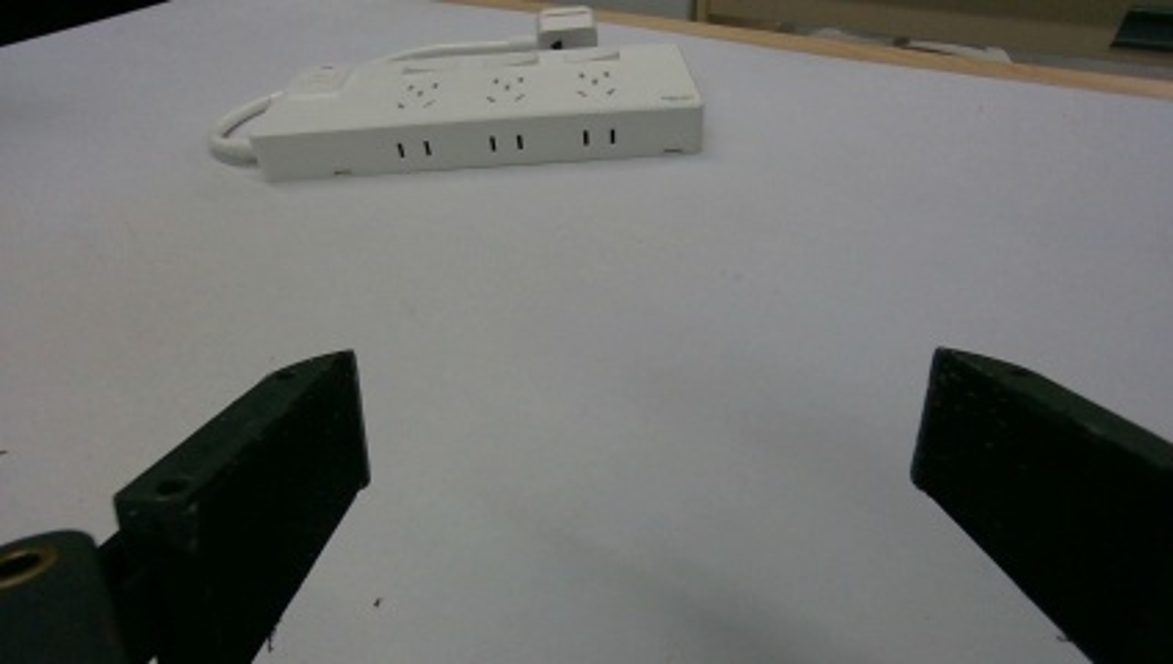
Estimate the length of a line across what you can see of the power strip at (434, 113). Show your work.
Physical size ≈ 21.2 cm
Edges: (252, 126), (699, 96)
Size in pixels = √((699 - 252)² + (126 - 96)²) = 448 px
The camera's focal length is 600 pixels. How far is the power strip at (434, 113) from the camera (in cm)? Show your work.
Depth = focal length · physical size / size in pixels = 600 · 21.2 / 448 = 28.4 cm
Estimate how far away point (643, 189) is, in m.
0.27
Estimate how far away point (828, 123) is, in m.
0.31
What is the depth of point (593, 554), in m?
0.14
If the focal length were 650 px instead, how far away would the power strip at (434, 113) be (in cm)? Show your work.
Depth = focal length · physical size / size in pixels = 650 · 21.2 / 448 = 30.8 cm
